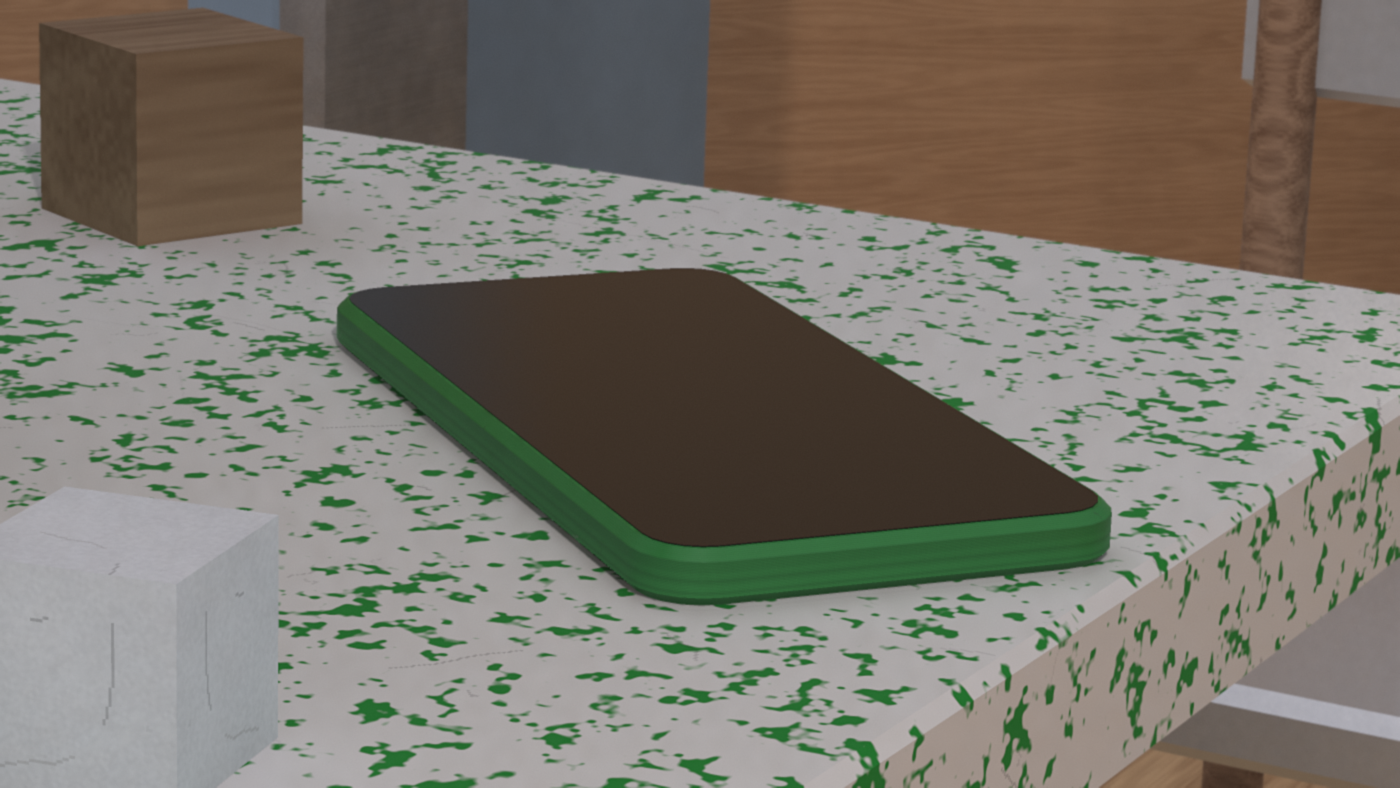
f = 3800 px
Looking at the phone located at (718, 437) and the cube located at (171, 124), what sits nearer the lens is the phone.
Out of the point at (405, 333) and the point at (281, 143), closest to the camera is the point at (405, 333).
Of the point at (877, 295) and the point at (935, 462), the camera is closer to the point at (935, 462).
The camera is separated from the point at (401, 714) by 46.4 centimetres.
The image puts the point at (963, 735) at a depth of 48.0 centimetres.
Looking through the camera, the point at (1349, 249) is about 329.0 centimetres away.
